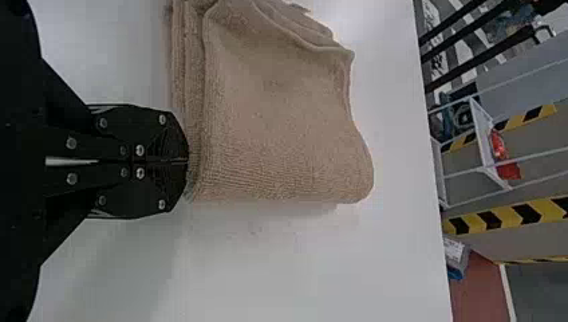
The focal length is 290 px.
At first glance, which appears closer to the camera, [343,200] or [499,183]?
[343,200]

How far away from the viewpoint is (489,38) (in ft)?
17.66

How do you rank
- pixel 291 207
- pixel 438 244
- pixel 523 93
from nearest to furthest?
pixel 291 207, pixel 438 244, pixel 523 93

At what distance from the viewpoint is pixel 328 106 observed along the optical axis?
32.1 centimetres

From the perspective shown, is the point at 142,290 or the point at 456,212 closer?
the point at 142,290

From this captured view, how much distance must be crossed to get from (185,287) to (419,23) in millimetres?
3770

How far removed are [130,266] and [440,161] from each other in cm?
235.4

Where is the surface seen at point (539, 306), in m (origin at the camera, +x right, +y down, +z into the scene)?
(2.236, 1.307, 2.578)

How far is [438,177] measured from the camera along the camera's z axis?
2.09m

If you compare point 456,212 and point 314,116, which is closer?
point 314,116

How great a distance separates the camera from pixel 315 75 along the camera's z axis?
1.080ft

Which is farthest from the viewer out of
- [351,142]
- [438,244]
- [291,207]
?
[438,244]

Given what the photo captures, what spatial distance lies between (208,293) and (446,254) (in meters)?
1.92

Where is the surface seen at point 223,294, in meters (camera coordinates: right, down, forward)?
(-0.047, 0.096, 0.207)

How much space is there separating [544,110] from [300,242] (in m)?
2.25

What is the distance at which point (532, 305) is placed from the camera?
2.51 meters

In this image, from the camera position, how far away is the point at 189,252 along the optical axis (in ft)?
0.67

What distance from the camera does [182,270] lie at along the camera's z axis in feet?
0.65

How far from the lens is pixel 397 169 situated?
0.40 m

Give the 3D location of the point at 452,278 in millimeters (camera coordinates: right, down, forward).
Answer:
(1017, 736, 1791)

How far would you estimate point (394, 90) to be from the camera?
477 mm

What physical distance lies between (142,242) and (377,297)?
0.23 metres

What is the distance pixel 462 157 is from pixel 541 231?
2.094 ft
